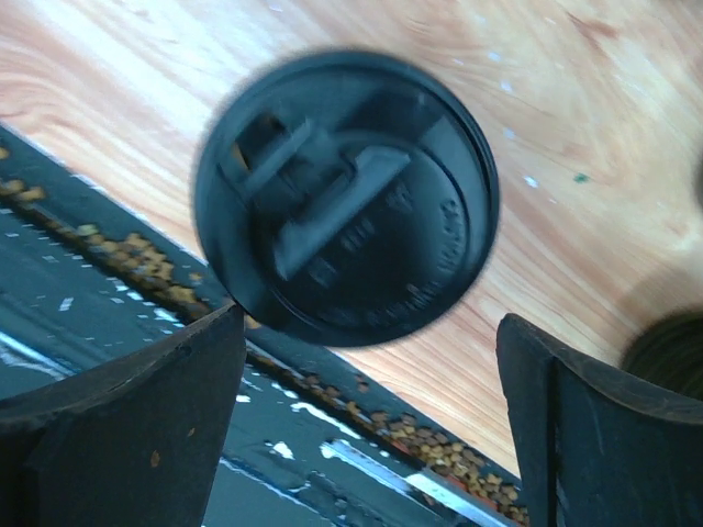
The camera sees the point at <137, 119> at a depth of 0.222 metres.
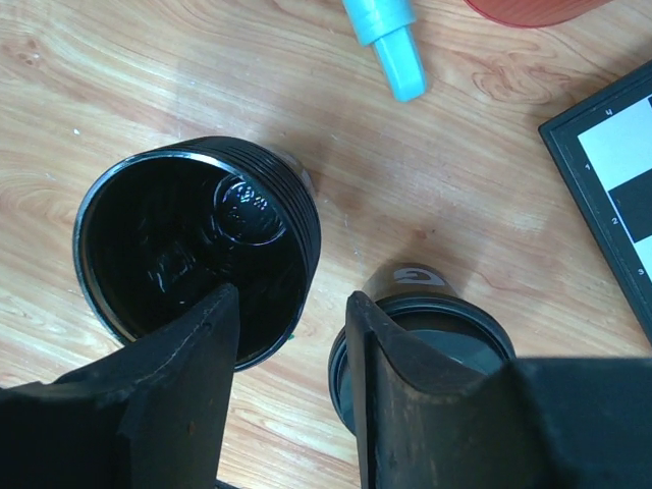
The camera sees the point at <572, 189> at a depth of 0.247 metres.
